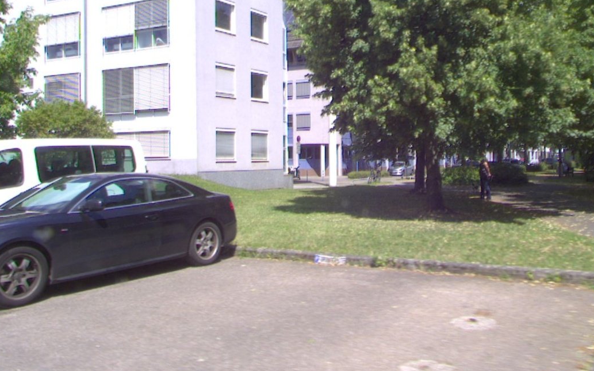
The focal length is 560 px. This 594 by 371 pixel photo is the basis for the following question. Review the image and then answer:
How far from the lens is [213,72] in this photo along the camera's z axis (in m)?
27.1

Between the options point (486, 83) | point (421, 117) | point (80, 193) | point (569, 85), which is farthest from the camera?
point (421, 117)

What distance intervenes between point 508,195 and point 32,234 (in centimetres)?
1944

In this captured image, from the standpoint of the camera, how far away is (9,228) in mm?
6140

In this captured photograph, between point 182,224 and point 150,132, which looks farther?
point 150,132

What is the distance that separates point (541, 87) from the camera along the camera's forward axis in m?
11.2

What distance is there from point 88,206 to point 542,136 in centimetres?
930

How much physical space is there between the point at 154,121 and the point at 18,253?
22254 mm

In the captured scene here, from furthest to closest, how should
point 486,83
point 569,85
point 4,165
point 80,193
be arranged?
point 486,83 > point 569,85 > point 4,165 > point 80,193

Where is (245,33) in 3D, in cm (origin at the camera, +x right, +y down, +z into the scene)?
(-264, -756, 2898)

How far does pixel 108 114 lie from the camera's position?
1151 inches

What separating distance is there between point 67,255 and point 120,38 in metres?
24.1

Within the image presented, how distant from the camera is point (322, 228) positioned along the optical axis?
11.9 metres

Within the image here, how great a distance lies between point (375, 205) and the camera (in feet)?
59.0

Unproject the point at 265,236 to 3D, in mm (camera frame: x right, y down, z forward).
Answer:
(-567, 887, 10502)

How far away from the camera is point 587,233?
1108cm

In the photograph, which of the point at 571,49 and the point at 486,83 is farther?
the point at 571,49

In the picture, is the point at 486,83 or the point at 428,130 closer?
the point at 486,83

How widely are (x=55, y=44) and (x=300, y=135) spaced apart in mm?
27904

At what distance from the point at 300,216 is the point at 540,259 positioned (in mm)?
7742

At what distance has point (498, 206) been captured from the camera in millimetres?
17023

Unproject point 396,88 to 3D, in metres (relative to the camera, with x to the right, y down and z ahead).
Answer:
(2.19, -2.06, 12.21)

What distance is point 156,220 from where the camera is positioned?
24.8 feet
